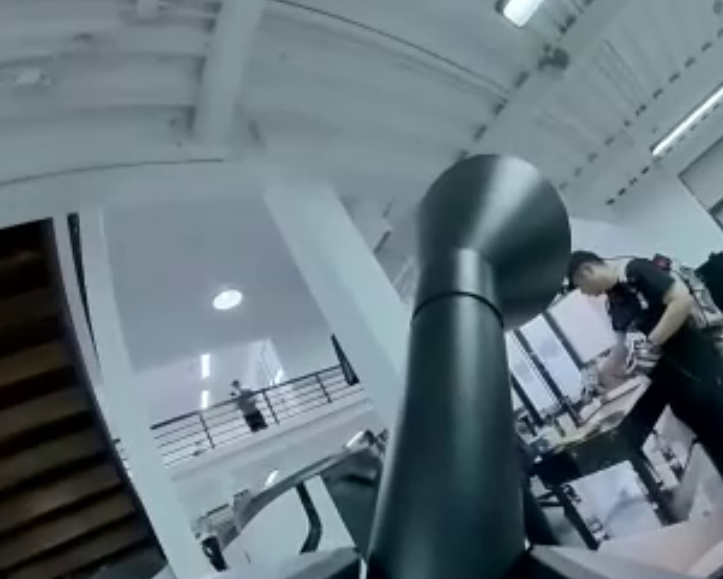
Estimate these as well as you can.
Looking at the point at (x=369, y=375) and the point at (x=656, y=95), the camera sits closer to the point at (x=369, y=375).
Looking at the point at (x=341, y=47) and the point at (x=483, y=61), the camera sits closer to the point at (x=341, y=47).
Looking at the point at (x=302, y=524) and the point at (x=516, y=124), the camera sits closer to the point at (x=302, y=524).
